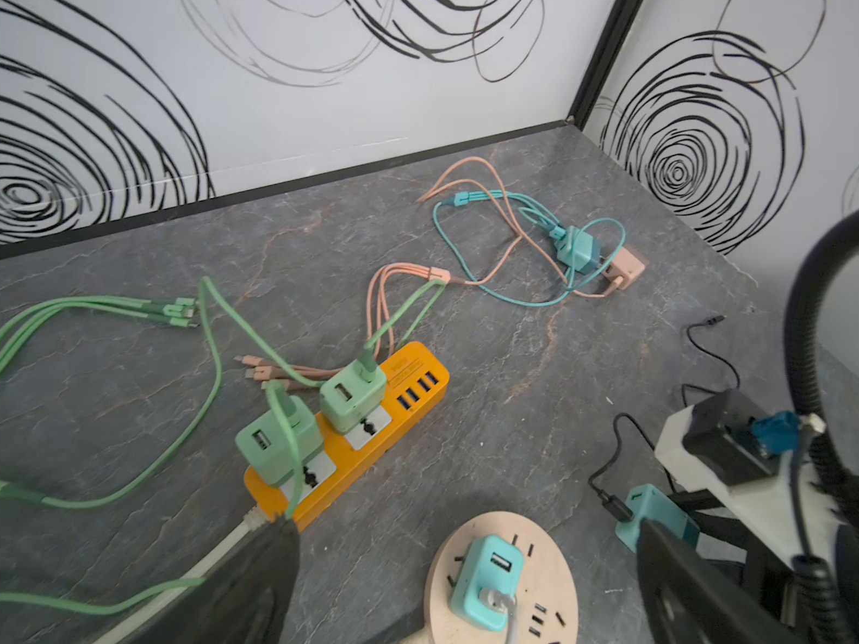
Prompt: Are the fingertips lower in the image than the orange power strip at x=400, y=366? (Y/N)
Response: Y.

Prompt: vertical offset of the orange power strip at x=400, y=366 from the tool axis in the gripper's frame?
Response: Down: 7.6 centimetres.

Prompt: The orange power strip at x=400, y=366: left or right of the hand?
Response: Left.

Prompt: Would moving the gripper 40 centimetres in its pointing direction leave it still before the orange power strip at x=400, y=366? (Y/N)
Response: N.

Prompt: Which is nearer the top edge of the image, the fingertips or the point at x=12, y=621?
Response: The fingertips.

